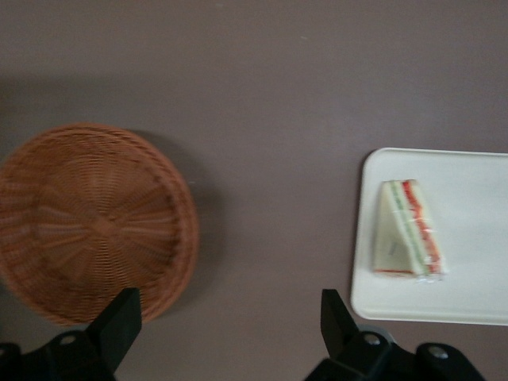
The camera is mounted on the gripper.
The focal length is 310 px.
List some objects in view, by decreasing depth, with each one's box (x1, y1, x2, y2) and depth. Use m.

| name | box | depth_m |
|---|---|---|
| white rectangular tray | [352, 148, 508, 325] | 0.458 |
| brown wicker basket | [0, 123, 198, 325] | 0.454 |
| wrapped sandwich | [374, 179, 448, 280] | 0.394 |

